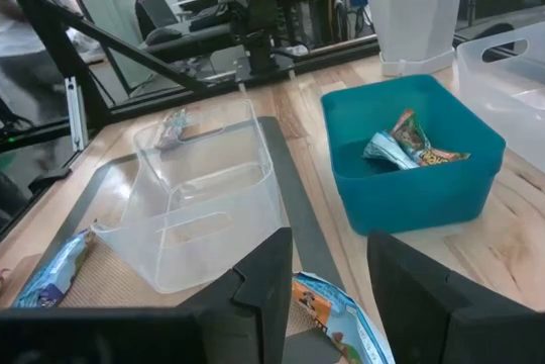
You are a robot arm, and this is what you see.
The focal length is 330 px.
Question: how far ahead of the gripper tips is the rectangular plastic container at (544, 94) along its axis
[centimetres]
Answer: Approx. 31.3 cm.

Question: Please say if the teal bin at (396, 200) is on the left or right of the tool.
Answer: For the teal bin, it's right.

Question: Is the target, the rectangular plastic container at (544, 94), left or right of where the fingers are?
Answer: right

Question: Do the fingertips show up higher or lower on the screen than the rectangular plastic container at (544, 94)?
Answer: In the image, the fingertips appear lower than the rectangular plastic container at (544, 94).

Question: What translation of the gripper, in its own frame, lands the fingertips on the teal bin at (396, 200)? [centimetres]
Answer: You'd move 6.2 cm right, 4.5 cm down and 13.5 cm forward.

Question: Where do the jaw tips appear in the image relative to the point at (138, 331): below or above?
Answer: In the image, the jaw tips are above the point at (138, 331).

